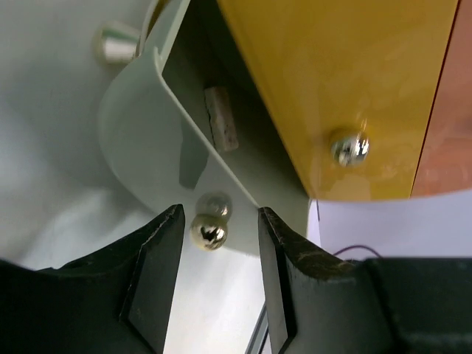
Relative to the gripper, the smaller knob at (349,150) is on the right.
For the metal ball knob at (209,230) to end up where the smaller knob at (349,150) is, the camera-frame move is 3.2 inches to the right, 1.8 inches up and 0.4 inches forward.
